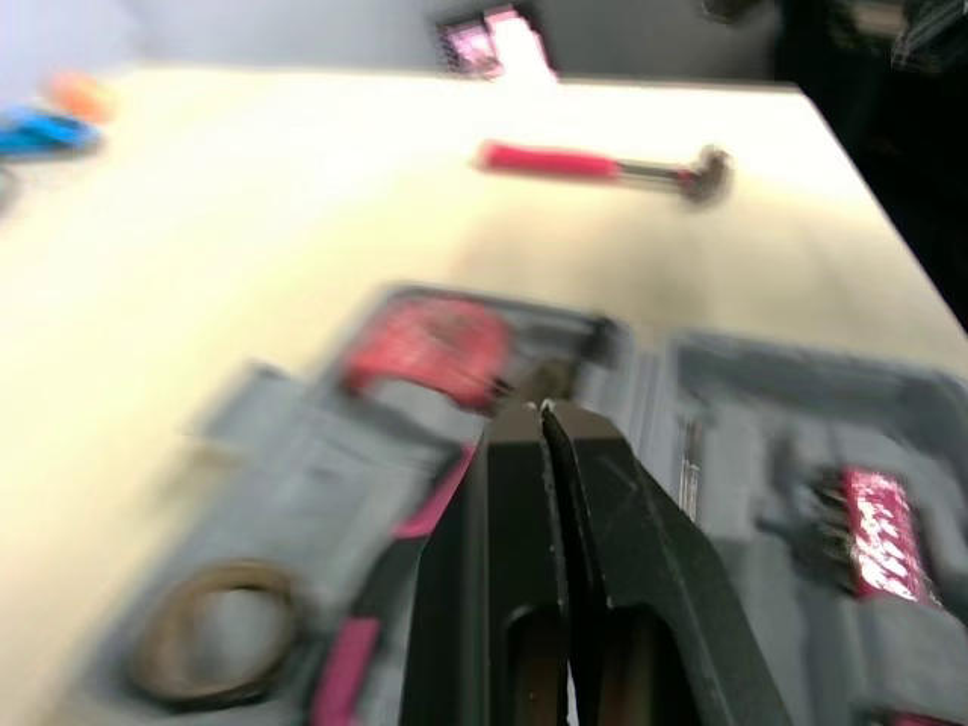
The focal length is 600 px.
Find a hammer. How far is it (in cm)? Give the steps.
Location: (698, 180)
Edges: (485, 169), (726, 174)
Size in the image = sqrt((726 - 485)**2 + (174 - 169)**2) = 241 px
Real size ~ 17.1 cm
Distance = focal length * real size / size in the image = 600 * 17.1 / 241 = 42.6 cm
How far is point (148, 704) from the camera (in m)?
0.149
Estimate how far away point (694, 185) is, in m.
0.405
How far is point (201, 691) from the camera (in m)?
0.148
